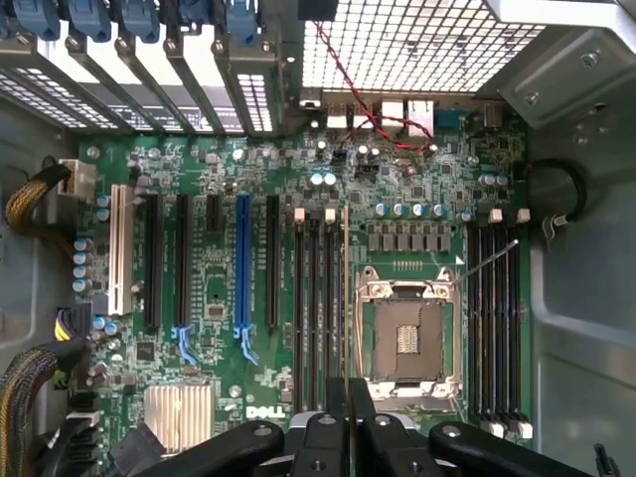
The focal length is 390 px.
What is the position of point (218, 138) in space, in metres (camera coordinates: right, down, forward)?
(-0.071, -0.074, 0.278)

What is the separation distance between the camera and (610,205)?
0.215 metres

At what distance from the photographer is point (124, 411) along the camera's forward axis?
0.873 feet

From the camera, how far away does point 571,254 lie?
249mm

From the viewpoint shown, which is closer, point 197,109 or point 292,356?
point 197,109

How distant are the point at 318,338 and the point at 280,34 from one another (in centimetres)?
19.0

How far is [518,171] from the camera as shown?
0.290 meters

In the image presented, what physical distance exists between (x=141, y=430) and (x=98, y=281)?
105 millimetres

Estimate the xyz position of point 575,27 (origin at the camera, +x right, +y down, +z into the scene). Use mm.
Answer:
(103, -86, 154)

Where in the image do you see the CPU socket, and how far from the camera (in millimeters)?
(407, 333), 279 millimeters

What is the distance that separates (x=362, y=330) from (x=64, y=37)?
0.233 metres

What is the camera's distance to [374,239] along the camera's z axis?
275 millimetres

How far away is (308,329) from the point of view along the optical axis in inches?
10.75

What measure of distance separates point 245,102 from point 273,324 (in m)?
0.142

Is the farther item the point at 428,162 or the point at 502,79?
the point at 428,162

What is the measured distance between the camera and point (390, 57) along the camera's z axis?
205 millimetres

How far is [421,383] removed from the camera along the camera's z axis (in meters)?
0.277

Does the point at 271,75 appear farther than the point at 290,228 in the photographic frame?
No
